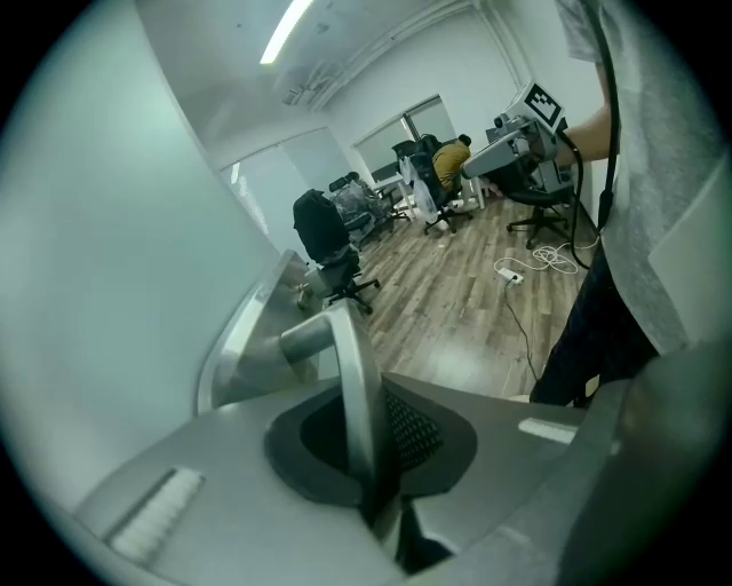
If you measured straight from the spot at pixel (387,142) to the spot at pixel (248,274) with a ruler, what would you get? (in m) 3.37
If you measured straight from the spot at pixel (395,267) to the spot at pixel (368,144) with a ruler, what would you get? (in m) 2.82
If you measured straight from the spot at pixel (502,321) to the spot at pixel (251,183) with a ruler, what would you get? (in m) 3.33
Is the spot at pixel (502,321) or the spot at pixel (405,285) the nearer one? spot at pixel (502,321)
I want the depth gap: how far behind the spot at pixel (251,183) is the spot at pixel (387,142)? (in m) 0.63
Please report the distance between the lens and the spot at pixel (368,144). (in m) 2.88
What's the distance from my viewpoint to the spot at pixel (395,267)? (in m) 1.97
